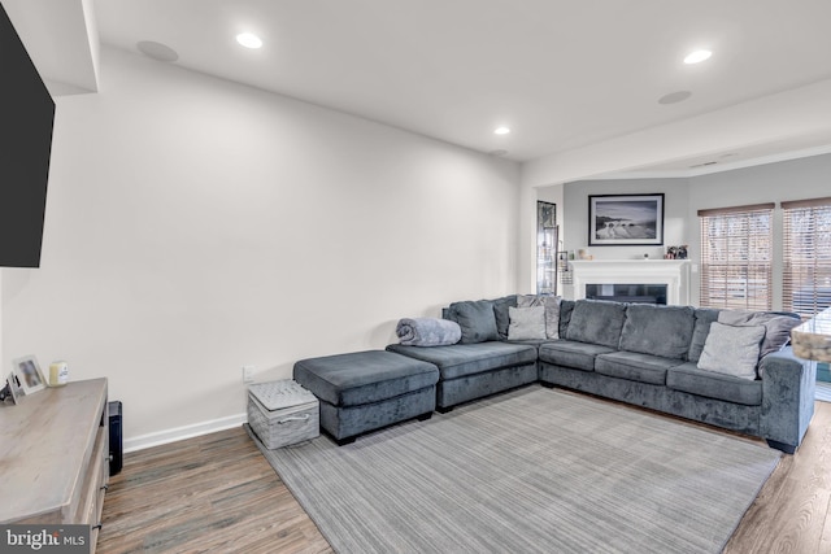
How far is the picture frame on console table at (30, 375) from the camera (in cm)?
204.7
